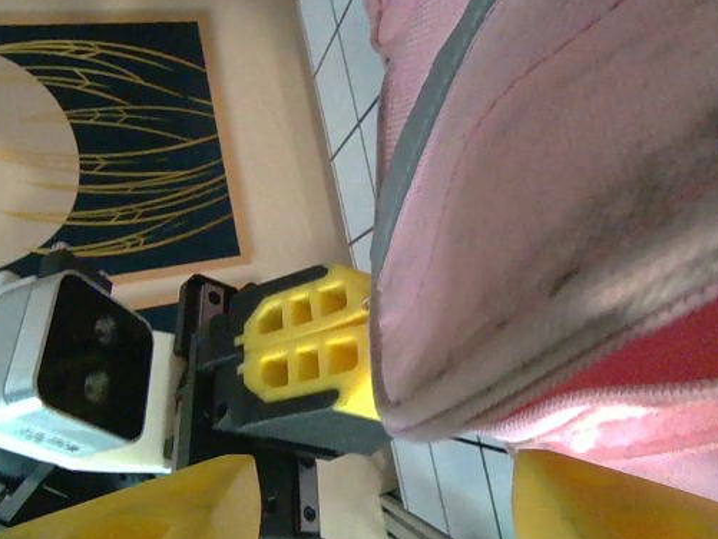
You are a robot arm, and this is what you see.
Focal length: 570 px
In this picture, how far from the camera is pixel <209, 115>?
(A) 71.1 centimetres
(B) 34.3 centimetres
(A)
Depth reading at pixel <682, 512>?
(A) 10.7 centimetres
(B) 16.9 centimetres
(C) 6.8 centimetres
(D) 26.8 centimetres
(C)
From where the camera stands, is pixel <569, 493> or pixel <26, 265> closer?
(A) pixel <569, 493>
(B) pixel <26, 265>
(A)
I'd like the distance from the camera to pixel <142, 188>.
(A) 36.6 centimetres
(B) 67.5 centimetres
(B)
For this image, determine the depth of pixel <37, 479>.
(A) 23.1 centimetres
(B) 97.1 centimetres
(C) 37.3 centimetres
(D) 60.2 centimetres
(A)
i need the depth for pixel <300, 354>
(A) 18.0 centimetres
(B) 8.8 centimetres
(A)
Please give distance of pixel <142, 188> from pixel <26, 265>.
(A) 25.8 centimetres
(B) 74.7 centimetres
(C) 43.8 centimetres
(D) 15.1 centimetres
(D)
